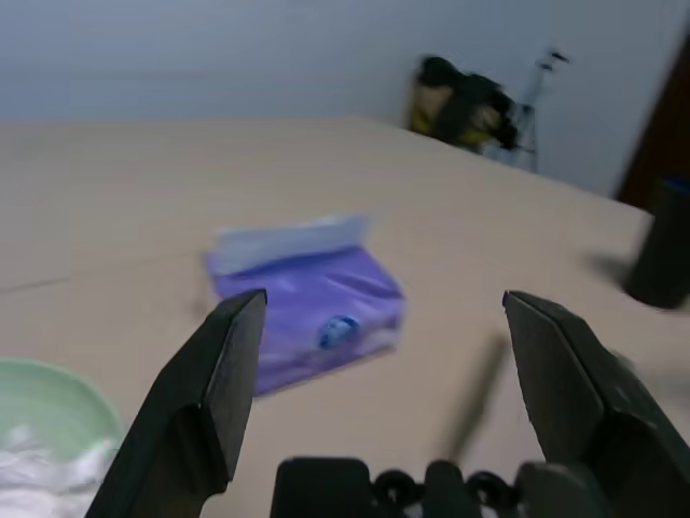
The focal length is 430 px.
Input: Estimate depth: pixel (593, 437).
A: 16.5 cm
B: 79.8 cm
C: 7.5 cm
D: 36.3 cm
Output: C
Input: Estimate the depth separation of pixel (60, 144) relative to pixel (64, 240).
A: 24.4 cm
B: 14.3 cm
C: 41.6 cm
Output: A
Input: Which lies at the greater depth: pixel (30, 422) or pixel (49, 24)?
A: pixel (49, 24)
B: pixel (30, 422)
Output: A
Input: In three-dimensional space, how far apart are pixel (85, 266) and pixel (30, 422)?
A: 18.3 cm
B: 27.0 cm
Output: A
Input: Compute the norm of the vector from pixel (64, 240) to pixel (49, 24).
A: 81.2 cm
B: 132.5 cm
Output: A
